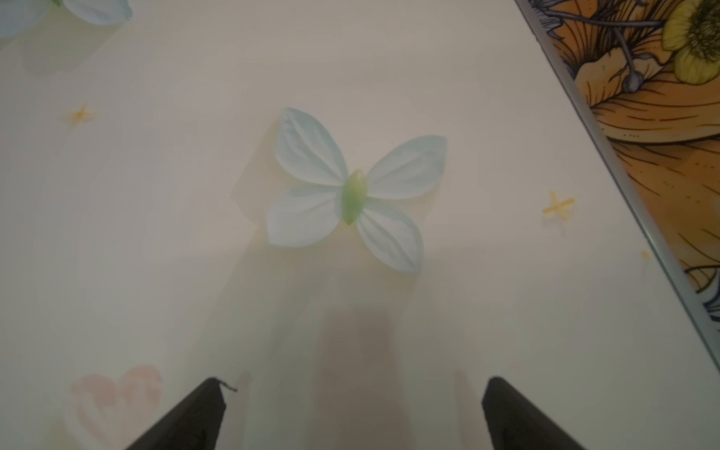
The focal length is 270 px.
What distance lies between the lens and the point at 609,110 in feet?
0.80

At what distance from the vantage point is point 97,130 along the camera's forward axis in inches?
5.95

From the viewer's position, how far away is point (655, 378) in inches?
5.52

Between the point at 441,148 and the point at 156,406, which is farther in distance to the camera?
the point at 441,148

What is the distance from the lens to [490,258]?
0.15 m

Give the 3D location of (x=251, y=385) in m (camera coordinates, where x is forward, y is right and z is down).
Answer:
(0.120, -0.049, 0.068)

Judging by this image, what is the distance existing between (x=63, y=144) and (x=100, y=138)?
1.7cm

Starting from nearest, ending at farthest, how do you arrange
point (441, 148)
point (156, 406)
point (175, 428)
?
point (175, 428) < point (156, 406) < point (441, 148)

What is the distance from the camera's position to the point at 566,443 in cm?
6.5

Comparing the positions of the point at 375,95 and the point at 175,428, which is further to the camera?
the point at 375,95

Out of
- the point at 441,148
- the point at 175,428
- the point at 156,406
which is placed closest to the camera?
the point at 175,428

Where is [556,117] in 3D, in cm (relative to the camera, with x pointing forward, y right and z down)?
(19.4, 13.7, -7.0)

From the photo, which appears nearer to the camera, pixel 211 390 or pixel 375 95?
pixel 211 390

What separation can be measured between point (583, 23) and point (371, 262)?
0.29 metres

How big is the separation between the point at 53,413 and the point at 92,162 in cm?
11.1

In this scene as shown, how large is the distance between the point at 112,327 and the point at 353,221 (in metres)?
0.12

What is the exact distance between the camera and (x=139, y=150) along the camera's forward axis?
15.0 cm

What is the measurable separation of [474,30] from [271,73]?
0.535 ft

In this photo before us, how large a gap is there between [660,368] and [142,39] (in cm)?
35.7

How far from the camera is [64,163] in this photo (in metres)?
0.14

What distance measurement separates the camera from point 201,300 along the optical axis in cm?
12.9

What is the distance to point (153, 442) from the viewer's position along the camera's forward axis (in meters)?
0.06

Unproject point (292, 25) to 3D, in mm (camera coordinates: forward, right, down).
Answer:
(203, -50, -137)
